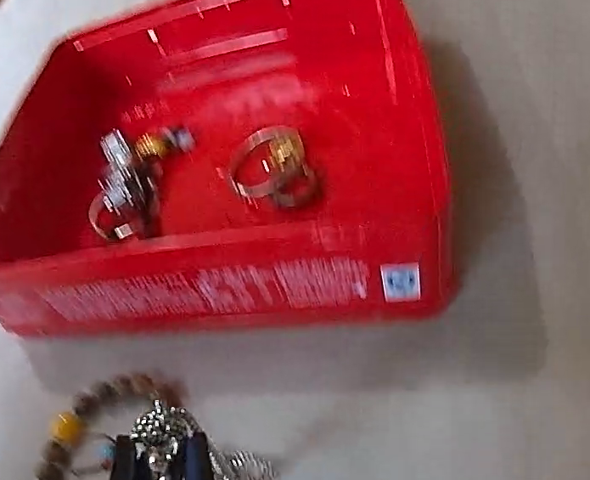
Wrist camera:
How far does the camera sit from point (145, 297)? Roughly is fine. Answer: Its depth is about 23 centimeters.
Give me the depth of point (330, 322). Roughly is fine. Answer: Roughly 23 centimeters.
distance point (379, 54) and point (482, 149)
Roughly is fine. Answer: Approximately 11 centimeters.
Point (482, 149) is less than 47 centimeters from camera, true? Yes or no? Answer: Yes.
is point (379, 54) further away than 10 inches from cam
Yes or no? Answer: Yes.
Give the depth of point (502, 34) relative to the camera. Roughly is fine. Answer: Maybe 34 centimeters.
